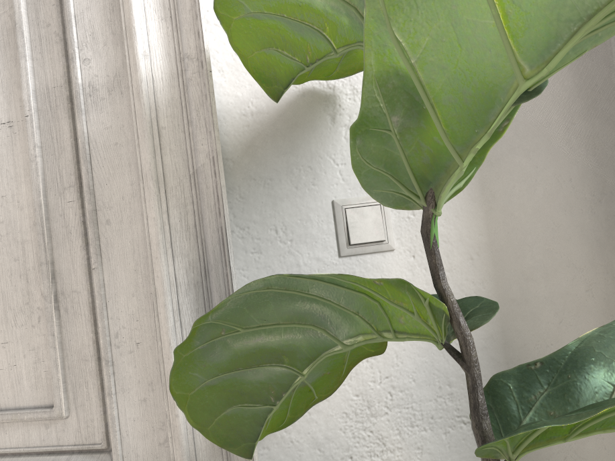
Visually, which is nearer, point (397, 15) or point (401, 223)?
point (397, 15)

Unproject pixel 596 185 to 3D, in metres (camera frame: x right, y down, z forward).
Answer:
(0.43, -0.07, 0.90)

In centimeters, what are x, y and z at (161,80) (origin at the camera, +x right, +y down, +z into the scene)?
(-20, -20, 80)

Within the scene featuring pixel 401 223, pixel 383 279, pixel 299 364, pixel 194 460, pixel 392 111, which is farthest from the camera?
pixel 401 223

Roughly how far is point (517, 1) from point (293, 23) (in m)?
0.37

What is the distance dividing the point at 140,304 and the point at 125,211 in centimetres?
13

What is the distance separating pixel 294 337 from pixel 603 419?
0.29 metres

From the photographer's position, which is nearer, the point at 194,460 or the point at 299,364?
the point at 299,364

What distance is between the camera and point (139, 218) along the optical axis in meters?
0.80

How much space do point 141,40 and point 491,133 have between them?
55 cm

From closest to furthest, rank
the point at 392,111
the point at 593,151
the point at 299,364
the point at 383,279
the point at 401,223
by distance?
the point at 392,111 → the point at 383,279 → the point at 299,364 → the point at 401,223 → the point at 593,151

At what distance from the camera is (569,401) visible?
17.9 inches

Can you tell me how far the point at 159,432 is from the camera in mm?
793

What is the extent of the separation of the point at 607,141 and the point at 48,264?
85 centimetres

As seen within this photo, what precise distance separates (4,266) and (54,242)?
0.31ft

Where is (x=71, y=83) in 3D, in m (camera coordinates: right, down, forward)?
(-0.34, -0.21, 0.85)

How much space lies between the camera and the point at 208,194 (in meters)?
0.78

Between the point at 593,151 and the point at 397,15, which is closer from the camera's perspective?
the point at 397,15

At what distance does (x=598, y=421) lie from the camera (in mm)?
415

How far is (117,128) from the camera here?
813mm

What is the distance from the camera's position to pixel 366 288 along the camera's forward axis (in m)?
0.51

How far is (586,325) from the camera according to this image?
2.90 ft

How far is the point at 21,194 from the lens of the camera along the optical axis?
0.87 m
